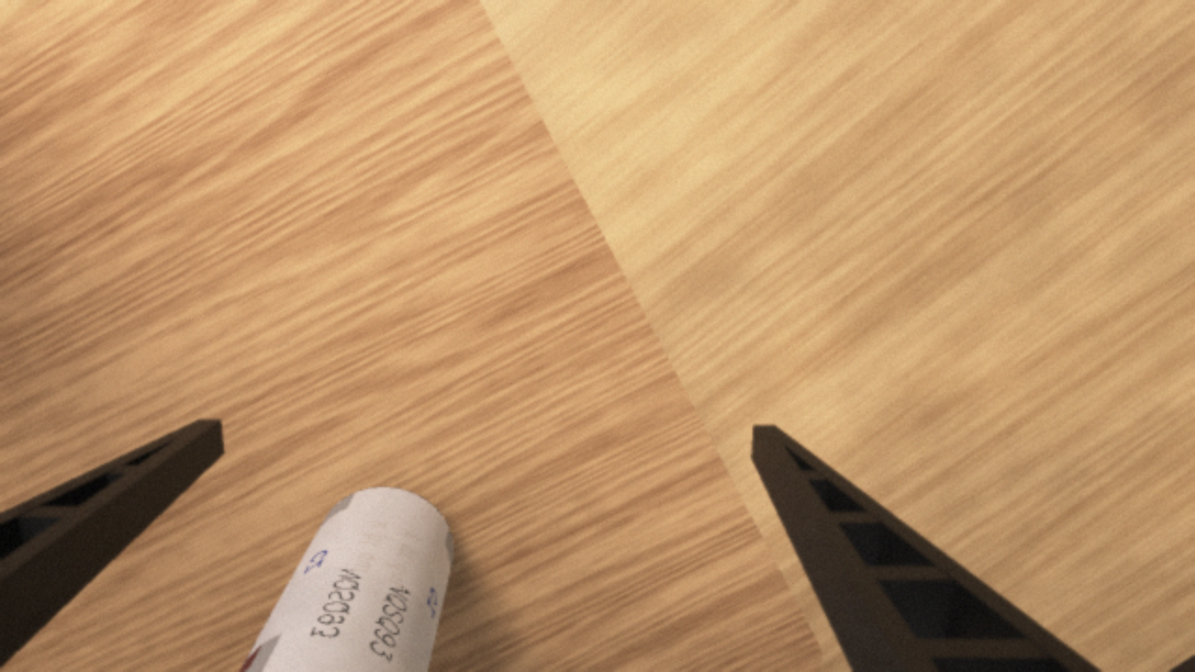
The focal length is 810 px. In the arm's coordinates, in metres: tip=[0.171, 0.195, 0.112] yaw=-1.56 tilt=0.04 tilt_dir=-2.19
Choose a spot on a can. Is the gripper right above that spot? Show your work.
Can: pixel (363, 590)
Where the gripper would land: (520, 279)
Error right in the picture ≈ -0.047 m
Error up in the picture ≈ -0.081 m
Picture right, in the arm's axes = (cos(yaw), sin(yaw)) = (cos(-1.56), sin(-1.56)) = (0.011, -1.000)
Picture up, in the arm's axes = (-sin(yaw), cos(yaw)) = (1.000, 0.011)
Move = error right · picture right + error up · picture up = -0.047 · (0.011, -1.000) + (-0.081) · (1.000, 0.011) = (-0.082, 0.046) m
New position = tip + move = (0.171, 0.195) + (-0.082, 0.046) = (0.089, 0.241) m
Distance to move = √((-0.082)² + 0.046²) = 0.094 m
Lined up (within 0.02 m)? 0.094 ≥ 0.02, so no
